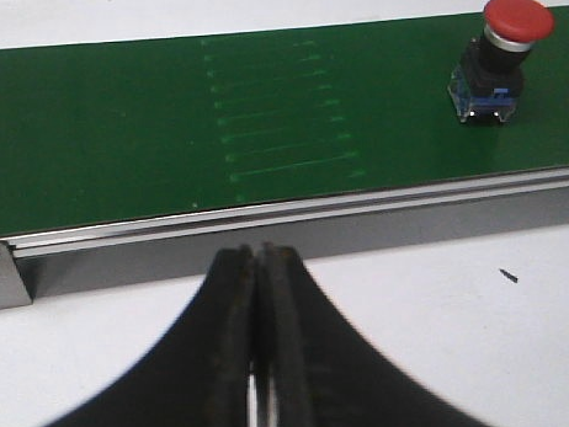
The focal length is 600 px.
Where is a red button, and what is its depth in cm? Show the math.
Location: (517, 17)
Edge pixels: (485, 19), (553, 19)
Span in pixels = 553 - 485 = 68 px
Physical span: about 3.5 cm
Depth = focal length * physical span / span in pixels = 600 * 3.5 / 68 = 30.9 cm
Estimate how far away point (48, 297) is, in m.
0.366
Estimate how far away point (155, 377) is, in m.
0.071
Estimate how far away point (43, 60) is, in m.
0.398
